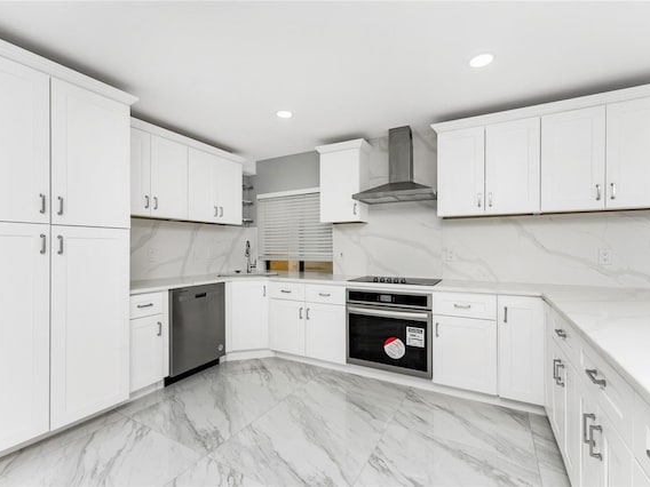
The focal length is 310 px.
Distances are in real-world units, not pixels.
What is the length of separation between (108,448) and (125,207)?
5.04ft

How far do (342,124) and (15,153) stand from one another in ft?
7.88

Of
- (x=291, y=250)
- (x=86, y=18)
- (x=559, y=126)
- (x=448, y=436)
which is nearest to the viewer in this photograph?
(x=86, y=18)

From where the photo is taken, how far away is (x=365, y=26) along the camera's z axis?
169 centimetres

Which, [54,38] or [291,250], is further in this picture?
[291,250]

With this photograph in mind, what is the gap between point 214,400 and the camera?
2.44m

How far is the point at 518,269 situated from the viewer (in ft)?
9.09

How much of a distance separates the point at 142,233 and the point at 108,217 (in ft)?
3.43

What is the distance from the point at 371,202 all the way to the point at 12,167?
109 inches

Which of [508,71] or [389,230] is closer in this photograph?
[508,71]

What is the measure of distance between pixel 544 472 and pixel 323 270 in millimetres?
2717

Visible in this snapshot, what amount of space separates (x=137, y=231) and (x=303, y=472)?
8.54ft

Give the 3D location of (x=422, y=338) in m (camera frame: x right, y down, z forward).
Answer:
(0.81, 0.79, 2.58)

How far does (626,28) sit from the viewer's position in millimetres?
1674

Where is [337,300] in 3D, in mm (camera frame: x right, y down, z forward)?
(115, 547, 2997)

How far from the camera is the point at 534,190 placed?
2.44 metres

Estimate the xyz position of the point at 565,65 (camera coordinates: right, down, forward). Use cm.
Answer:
(157, -116, 203)

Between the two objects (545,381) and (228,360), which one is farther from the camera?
(228,360)

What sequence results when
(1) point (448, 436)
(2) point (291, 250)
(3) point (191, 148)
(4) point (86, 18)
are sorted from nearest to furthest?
(4) point (86, 18)
(1) point (448, 436)
(3) point (191, 148)
(2) point (291, 250)

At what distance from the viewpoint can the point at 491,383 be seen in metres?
2.34

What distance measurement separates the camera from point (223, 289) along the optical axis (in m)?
3.22

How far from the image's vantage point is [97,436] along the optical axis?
1975 mm

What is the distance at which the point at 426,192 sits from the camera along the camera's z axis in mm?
2773
